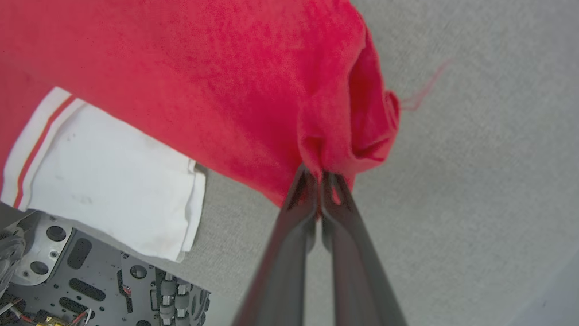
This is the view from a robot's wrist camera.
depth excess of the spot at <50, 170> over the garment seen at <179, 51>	5.0 cm
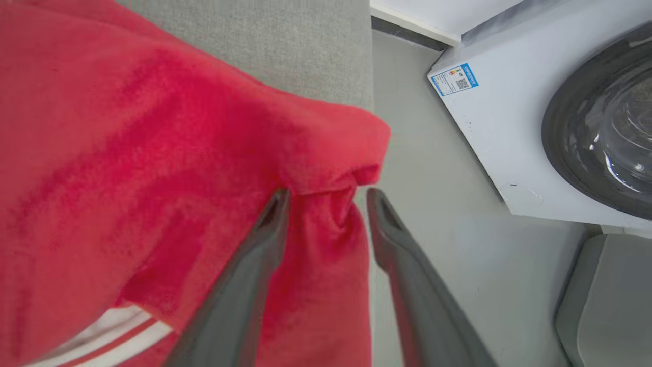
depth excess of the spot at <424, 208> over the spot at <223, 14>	58.0 cm
